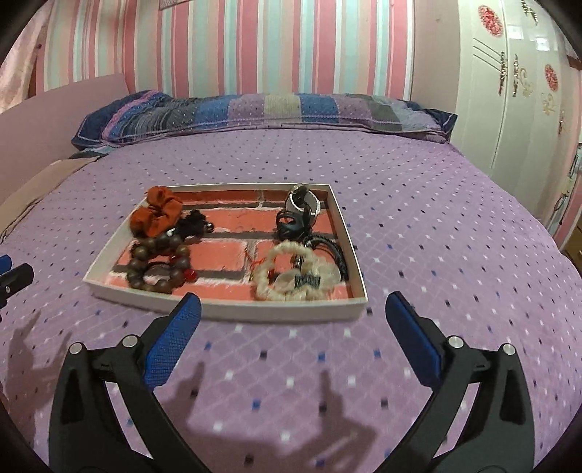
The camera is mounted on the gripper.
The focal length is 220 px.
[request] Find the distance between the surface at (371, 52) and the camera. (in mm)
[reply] 1126 mm.
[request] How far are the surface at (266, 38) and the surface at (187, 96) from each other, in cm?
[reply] 73.2 cm.
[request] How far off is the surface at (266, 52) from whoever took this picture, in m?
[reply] 1.185 m.
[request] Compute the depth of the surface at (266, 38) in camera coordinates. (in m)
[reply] 1.115 m.
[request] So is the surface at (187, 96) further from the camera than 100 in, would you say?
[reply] No.
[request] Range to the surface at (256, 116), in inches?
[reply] 35.1 in.
